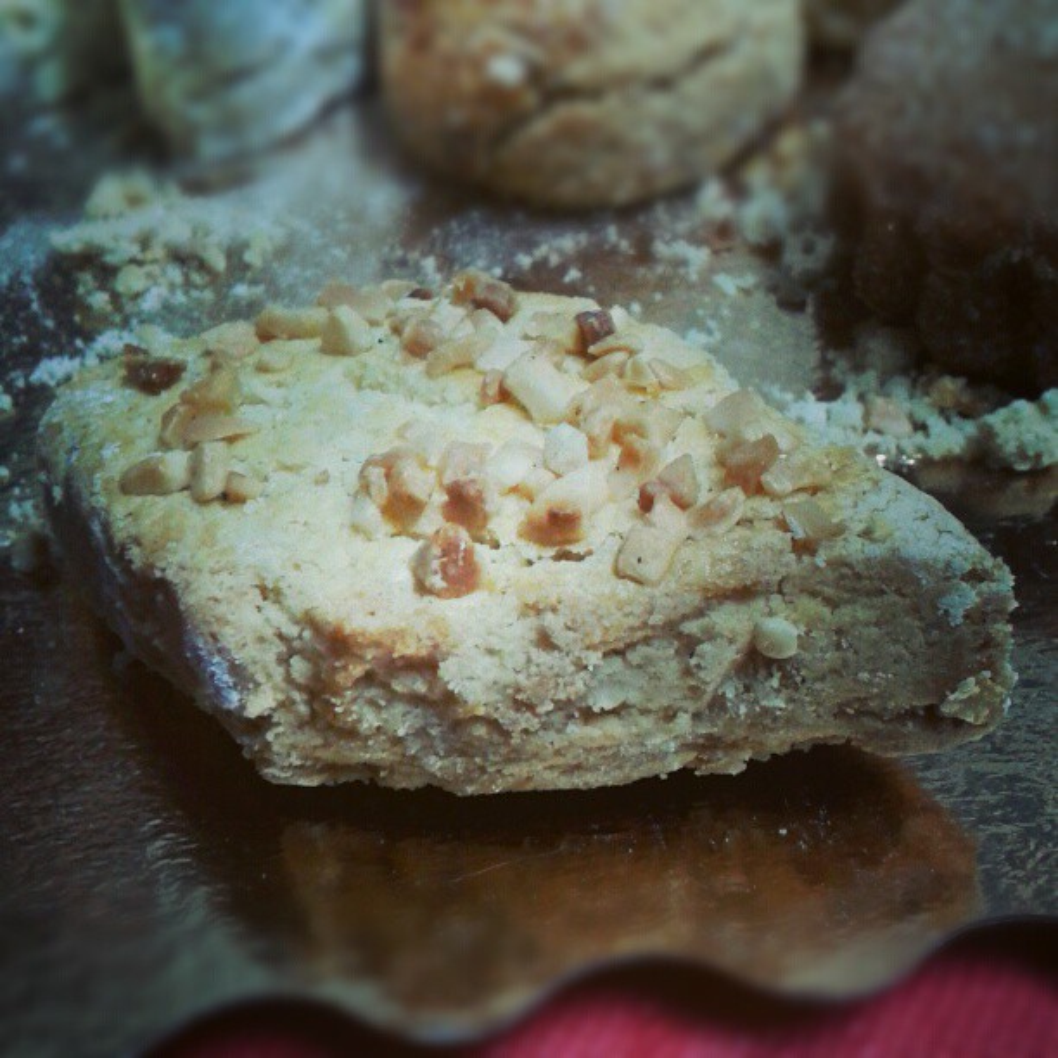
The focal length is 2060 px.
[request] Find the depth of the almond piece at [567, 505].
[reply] Approx. 13.0 cm
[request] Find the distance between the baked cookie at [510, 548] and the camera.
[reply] Approx. 13.0 cm
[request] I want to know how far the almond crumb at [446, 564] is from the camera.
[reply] Approx. 12.8 cm
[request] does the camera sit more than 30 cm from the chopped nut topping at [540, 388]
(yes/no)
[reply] No
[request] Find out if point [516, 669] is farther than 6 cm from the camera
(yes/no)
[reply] Yes
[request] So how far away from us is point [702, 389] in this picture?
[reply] Approx. 13.9 cm
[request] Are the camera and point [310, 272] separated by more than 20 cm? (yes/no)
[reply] No
